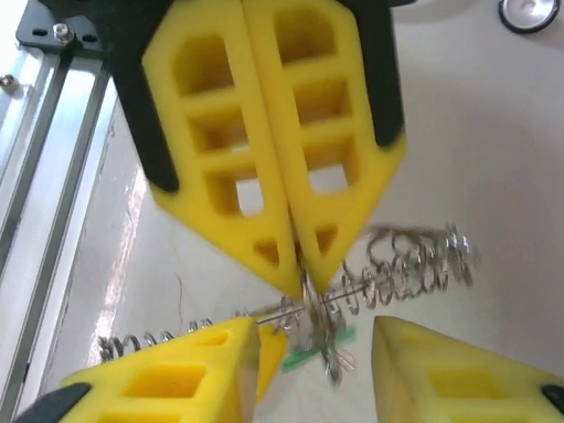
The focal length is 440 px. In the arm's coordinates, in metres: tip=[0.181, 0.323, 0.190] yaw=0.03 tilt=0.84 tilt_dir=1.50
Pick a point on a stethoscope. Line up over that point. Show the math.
Stethoscope: at (529, 3)
Going straight down, the gripper lands at: (280, 345)
Offset right in the picture ~ 0.191 m
Offset up in the picture ~ 0.259 m
Picture right, in the arm's axes = (cos(yaw), sin(yaw)) = (cos(0.03), sin(0.03)) = (1.000, 0.030)
Picture up, in the arm's axes = (-sin(yaw), cos(yaw)) = (-0.030, 1.000)
Move = offset right * picture right + offset up * picture up = 0.191 * (1.000, 0.030) + 0.259 * (-0.030, 1.000) = (0.183, 0.265) m
New position = tip + move = (0.181, 0.323) + (0.183, 0.265) = (0.364, 0.588) m
Length of the move = sqrt(0.183**2 + 0.265**2) = 0.322 m
Lined up before moving (within 0.02 m)? 0.322 >= 0.02, so no
